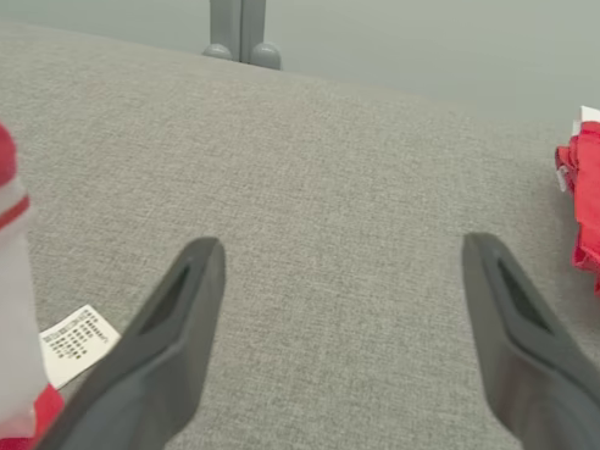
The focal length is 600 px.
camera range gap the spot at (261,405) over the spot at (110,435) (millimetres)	155
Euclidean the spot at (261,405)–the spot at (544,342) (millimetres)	159
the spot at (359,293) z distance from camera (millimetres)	266
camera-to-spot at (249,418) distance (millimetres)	218
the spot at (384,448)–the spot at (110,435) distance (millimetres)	167
